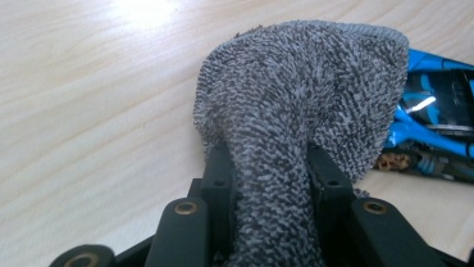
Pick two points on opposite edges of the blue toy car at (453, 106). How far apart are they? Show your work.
Physical size ≈ 6.2 cm
Edge pixels: (442, 176), (461, 62)
Size in pixels = √((461 - 442)² + (176 - 62)²) = 116 px
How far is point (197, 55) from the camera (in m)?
0.16
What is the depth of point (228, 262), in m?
0.07
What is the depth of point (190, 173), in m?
0.13
